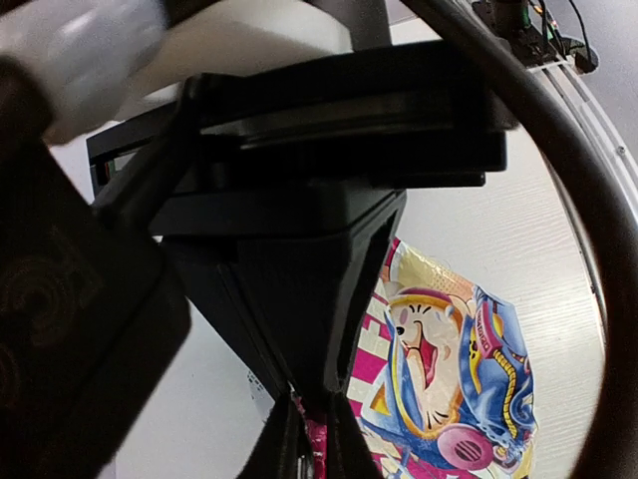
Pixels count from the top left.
### Depth estimate for point (317, 221), please.
1: 4.1 inches
2: 6.9 inches
3: 2.5 inches
3

### If you stretched a string from point (203, 229) straight to point (589, 126), how long would it be?
1: 18.3 inches
2: 28.9 inches
1

### Find the distance between point (105, 172) and the camera.
1: 3.5 inches
2: 7.5 inches
3: 1.7 inches
4: 15.8 inches
1

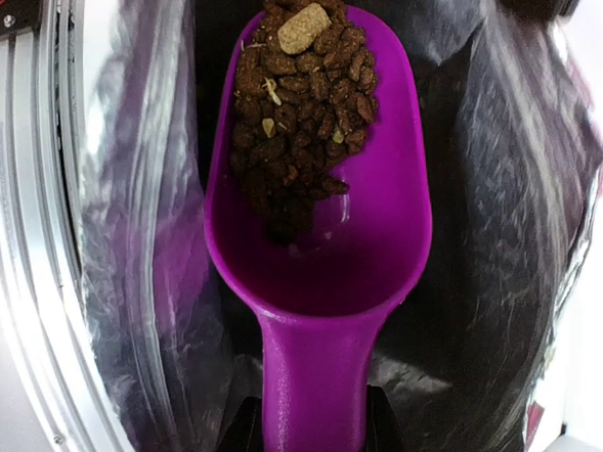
### Depth estimate for point (269, 320), please.
1: 0.3 inches
2: 0.6 inches
3: 1.3 inches
4: 2.8 inches
4

### If you stretched a string from point (401, 78) straight to point (428, 239), how long would it be?
1: 2.2 inches
2: 4.5 inches
1

### Find the distance between point (428, 239) and the camera.
1: 3.2 inches
2: 1.5 inches
1

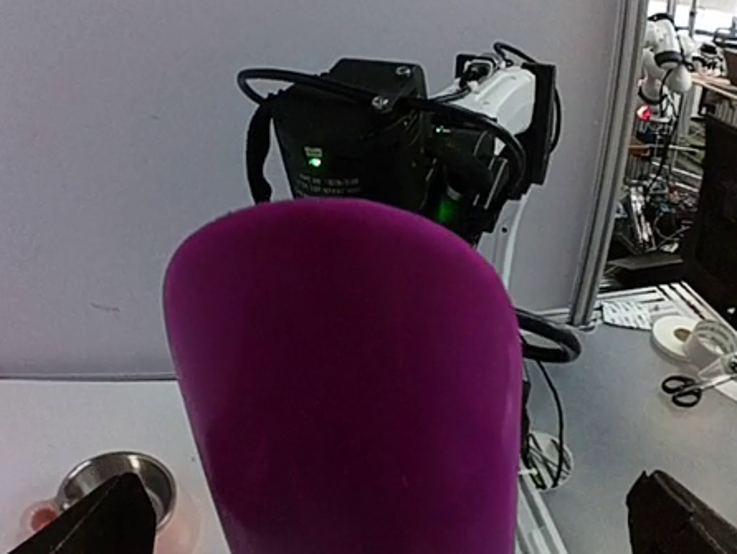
### Depth estimate for point (671, 162), please.
1: 51.4 inches
2: 106.1 inches
2

### If you stretched a string from point (329, 333) straight to point (671, 162), how long would it be?
1: 228.2 inches
2: 123.8 inches
2

### Find the distance between point (329, 333) and the camera.
1: 11.8 inches
2: 6.2 inches
3: 3.3 inches
3

